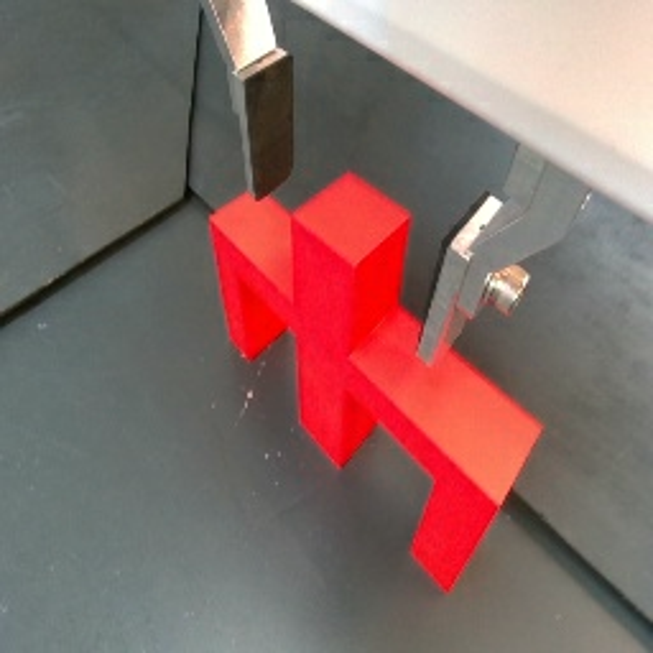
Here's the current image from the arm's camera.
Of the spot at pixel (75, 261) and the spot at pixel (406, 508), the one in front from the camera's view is the spot at pixel (406, 508).
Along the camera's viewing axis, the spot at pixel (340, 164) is 24.7cm out.
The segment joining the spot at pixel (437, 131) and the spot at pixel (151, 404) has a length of 19.2cm.
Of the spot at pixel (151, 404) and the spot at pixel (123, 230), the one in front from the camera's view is the spot at pixel (151, 404).
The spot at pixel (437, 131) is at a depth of 21.6cm.
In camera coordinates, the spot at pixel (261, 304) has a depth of 22.1cm.
